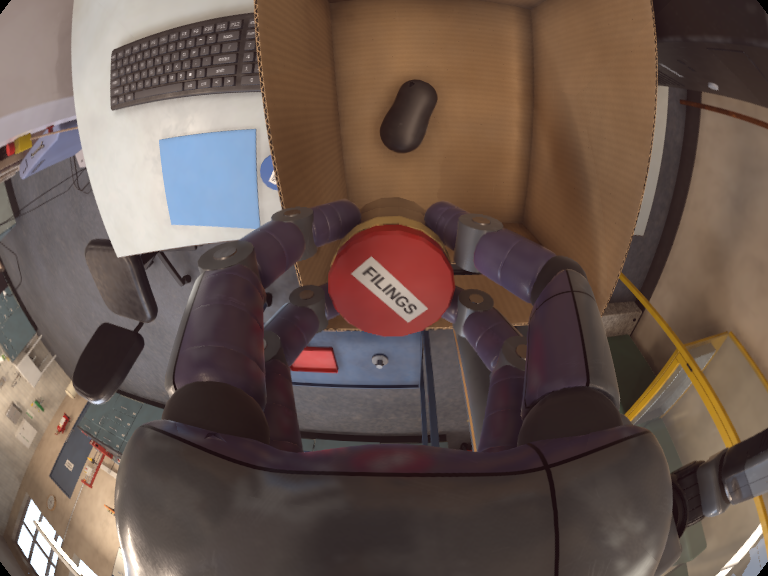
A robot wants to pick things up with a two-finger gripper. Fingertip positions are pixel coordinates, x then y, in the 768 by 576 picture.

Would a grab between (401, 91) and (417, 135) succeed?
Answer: No

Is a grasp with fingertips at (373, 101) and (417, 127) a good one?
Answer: No

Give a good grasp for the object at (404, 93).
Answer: [[383, 105], [434, 129]]

